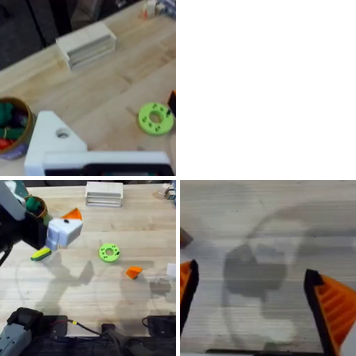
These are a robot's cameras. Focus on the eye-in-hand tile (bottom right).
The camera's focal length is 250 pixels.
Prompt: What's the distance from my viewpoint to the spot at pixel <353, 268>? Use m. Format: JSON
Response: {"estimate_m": 0.33}

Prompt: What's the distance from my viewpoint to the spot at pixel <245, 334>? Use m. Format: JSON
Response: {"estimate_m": 0.35}

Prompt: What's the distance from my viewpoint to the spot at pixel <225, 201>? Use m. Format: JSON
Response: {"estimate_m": 0.32}

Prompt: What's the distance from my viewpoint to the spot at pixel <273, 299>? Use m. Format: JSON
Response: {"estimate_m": 0.34}

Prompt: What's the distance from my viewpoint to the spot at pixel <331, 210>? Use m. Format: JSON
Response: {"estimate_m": 0.32}

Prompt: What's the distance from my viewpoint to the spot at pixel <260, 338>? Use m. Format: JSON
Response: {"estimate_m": 0.35}

